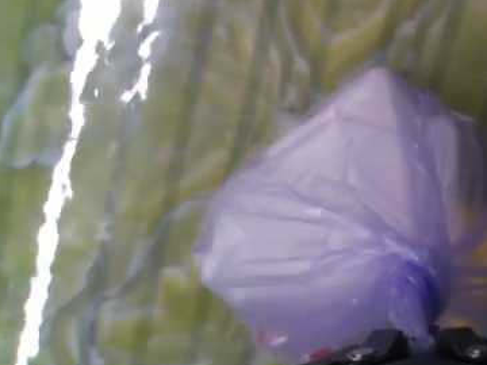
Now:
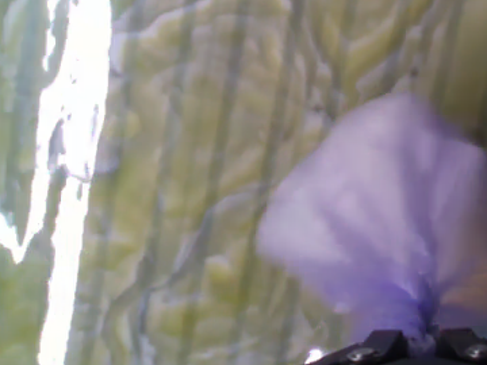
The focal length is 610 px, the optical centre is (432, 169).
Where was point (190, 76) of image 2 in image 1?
[150, 63]
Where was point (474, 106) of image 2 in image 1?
[472, 117]
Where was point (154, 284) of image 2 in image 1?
[105, 293]
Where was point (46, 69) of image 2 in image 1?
out of view
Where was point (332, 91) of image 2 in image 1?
[309, 90]
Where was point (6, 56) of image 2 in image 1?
out of view
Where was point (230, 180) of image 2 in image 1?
[191, 184]
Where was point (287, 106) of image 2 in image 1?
[258, 104]
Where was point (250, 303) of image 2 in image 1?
[209, 322]
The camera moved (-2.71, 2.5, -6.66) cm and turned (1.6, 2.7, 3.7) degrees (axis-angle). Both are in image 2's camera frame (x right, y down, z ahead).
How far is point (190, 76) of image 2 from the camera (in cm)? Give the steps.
Same point in image 1: (150, 63)
Lens distortion: small
Without the rotation = (150, 63) rotated by (-1.6, -2.7, -3.7) degrees = (110, 98)
Disparity in x = 110 - 190 = -80 px
Pixels from centre = 110 - 432 = -322 px
Depth = (focal length * move right - pixels from centre * move ahead) / disparity = (610 * (-2.71) - (-322) * (-6.66)) / (-80) = (-1653.1 - 2144.52) / (-80) = -3797.62 / (-80) = 47.5 cm
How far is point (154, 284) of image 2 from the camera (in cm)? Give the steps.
Same point in image 1: (105, 293)
Lens distortion: small
Without the rotation = (105, 293) rotated by (-1.6, -2.7, -3.7) degrees = (74, 337)
Disparity in x = 74 - 154 = -80 px
Pixels from centre = 74 - 432 = -358 px
Depth = (focal length * move right - pixels from centre * move ahead) / disparity = (610 * (-2.71) - (-358) * (-6.66)) / (-80) = (-1653.1 - 2384.28) / (-80) = -4037.38 / (-80) = 50.5 cm
